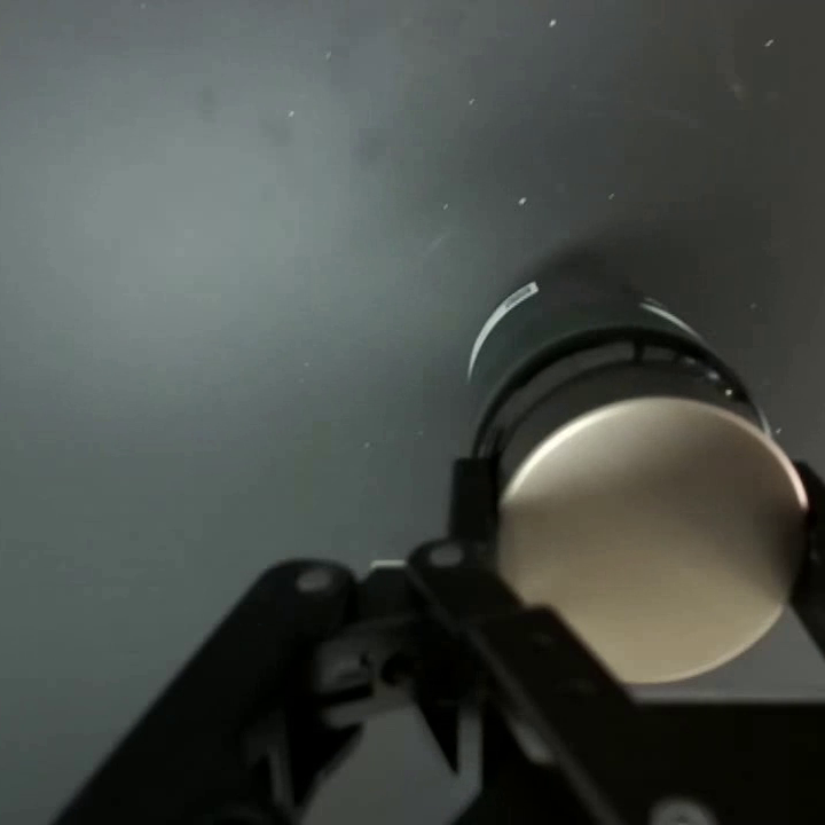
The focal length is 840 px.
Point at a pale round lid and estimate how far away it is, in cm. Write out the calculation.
Position in the image: (653, 505)
Edges: (547, 438), (774, 622)
Span in the image = √((774 - 547)² + (622 - 438)²) = 292 px
Actual span ≈ 5.3 cm
Depth = focal length × actual span / span in the image = 840 × 5.3 / 292 = 15.2 cm
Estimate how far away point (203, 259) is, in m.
0.291
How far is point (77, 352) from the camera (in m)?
0.300
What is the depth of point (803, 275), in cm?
29.9
